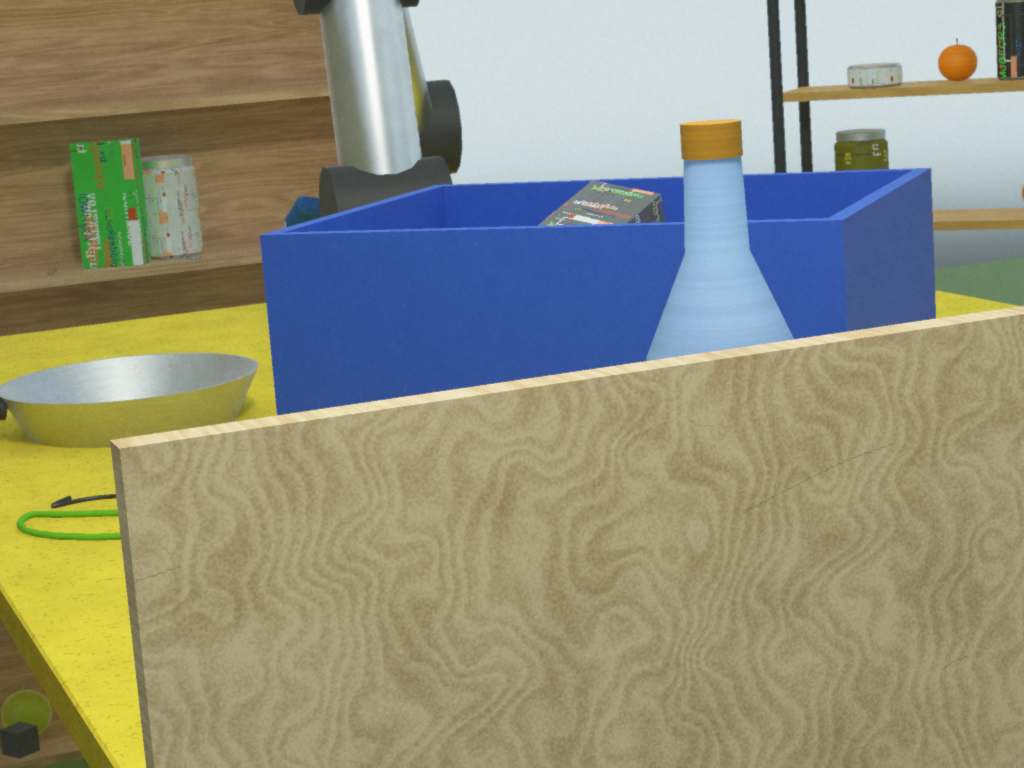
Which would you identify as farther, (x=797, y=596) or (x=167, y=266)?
(x=167, y=266)

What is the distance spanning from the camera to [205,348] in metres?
2.31

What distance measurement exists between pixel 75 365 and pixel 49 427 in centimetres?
18.6

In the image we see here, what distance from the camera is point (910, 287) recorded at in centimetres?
145.1

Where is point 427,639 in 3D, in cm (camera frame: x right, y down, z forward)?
(-3.8, 11.5, 92.5)

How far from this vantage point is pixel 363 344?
4.552 feet

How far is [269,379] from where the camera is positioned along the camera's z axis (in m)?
2.10

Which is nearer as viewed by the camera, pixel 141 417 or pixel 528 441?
pixel 528 441

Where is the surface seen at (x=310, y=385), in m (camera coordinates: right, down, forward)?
(-0.138, 0.001, 1.408)

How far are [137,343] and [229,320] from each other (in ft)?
0.51

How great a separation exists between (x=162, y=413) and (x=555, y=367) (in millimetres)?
579

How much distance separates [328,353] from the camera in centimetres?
139.8

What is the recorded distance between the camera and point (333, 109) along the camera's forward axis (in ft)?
5.87

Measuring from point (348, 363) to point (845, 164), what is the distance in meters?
1.98

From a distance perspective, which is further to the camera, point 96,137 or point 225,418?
point 96,137

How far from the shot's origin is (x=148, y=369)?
79.36 inches

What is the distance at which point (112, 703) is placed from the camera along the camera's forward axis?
1.14 metres

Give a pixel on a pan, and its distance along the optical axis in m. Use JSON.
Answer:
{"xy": [127, 385], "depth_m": 2.009}
